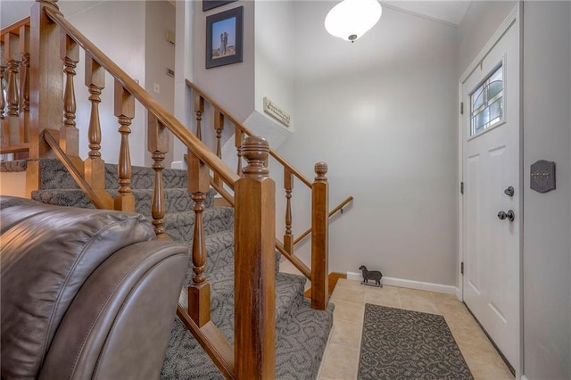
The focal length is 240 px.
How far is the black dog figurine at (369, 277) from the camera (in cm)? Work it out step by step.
Opposite edges: (361, 275), (382, 275)
Real size ≈ 21.3 cm
Apparent size = 382 - 361 = 21 px
Depth = focal length · real size / apparent size = 240 · 21.3 / 21 = 243.4 cm
